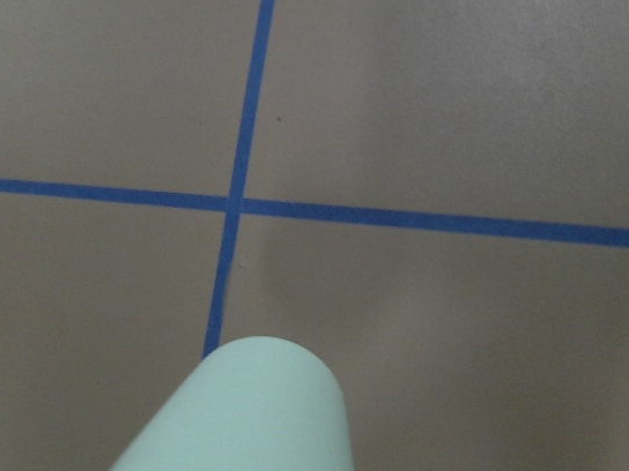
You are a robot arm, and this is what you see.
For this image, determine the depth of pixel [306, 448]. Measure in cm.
12.2 centimeters, roughly.
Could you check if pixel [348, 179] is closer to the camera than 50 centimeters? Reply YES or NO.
YES
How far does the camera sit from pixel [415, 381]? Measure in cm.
Pixel [415, 381] sits about 29.3 centimeters away.
